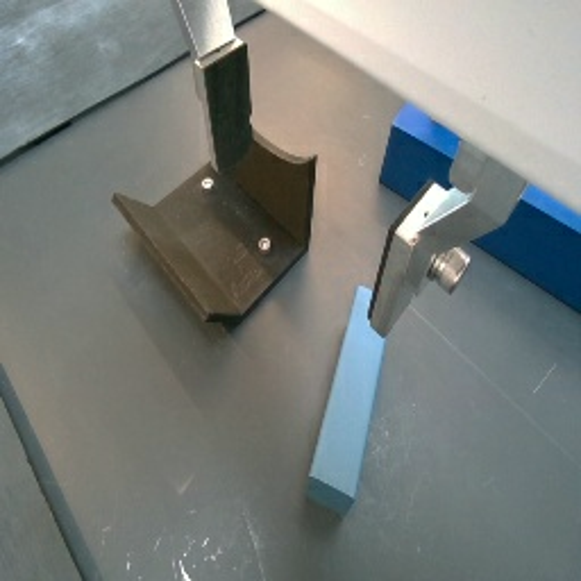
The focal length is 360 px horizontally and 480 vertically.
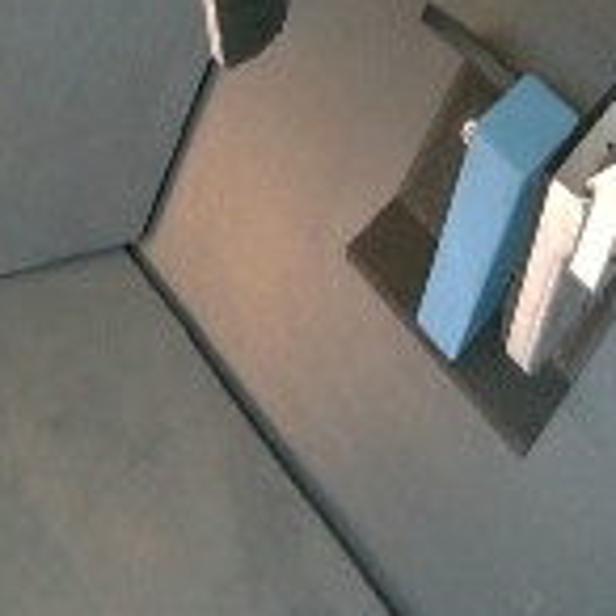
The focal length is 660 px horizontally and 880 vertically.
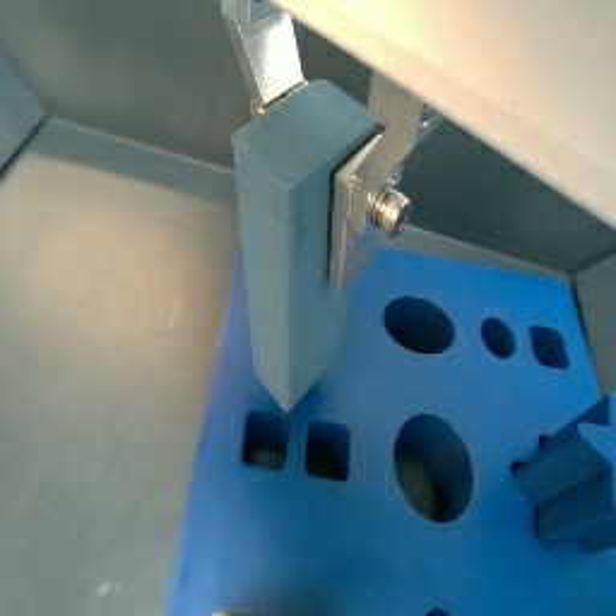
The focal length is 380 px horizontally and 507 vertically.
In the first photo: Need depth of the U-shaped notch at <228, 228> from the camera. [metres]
0.303 meters
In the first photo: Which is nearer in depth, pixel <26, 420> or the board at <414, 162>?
pixel <26, 420>
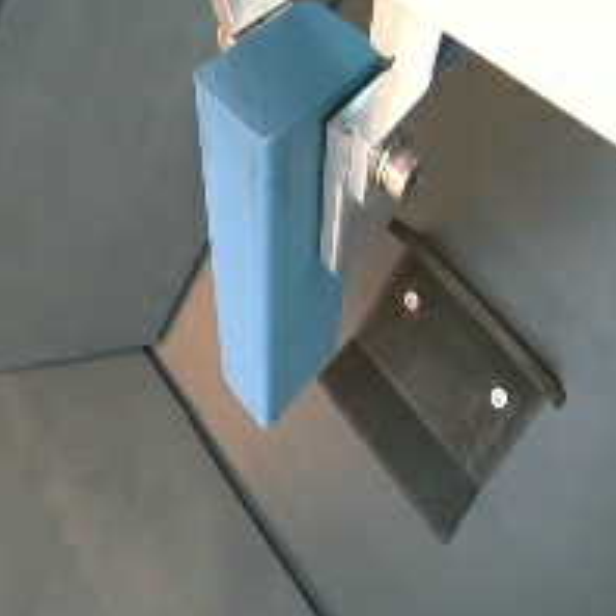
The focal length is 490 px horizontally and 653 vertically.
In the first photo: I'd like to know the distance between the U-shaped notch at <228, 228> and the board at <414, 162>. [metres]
0.166 meters
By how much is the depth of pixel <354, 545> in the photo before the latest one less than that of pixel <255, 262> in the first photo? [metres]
0.110 meters
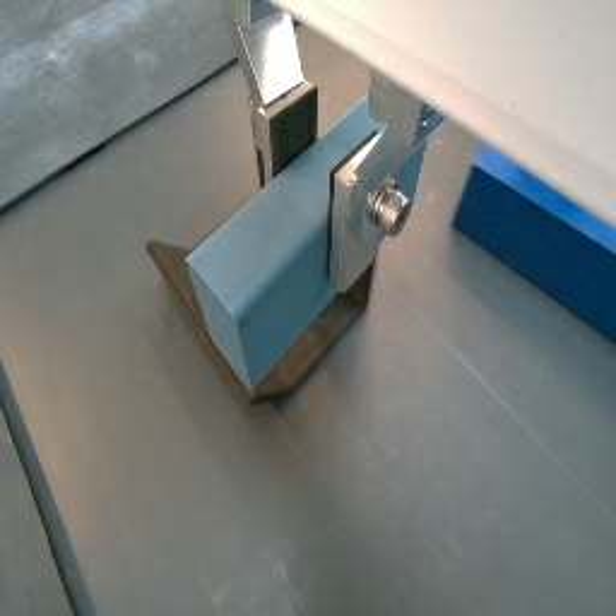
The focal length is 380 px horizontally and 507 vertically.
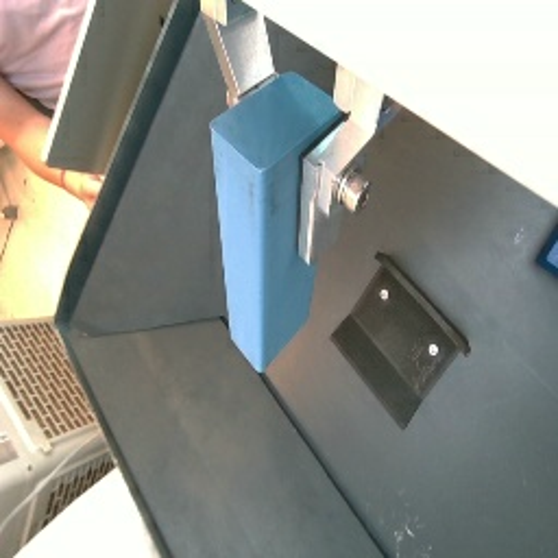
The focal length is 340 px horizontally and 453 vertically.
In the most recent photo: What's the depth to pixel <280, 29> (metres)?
0.420 meters
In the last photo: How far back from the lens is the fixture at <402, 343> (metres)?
0.427 meters
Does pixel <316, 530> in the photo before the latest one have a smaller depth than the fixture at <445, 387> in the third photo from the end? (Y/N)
Y
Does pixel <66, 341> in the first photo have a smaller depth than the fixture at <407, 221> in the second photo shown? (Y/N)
Y
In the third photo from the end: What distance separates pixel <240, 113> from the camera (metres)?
0.108 meters
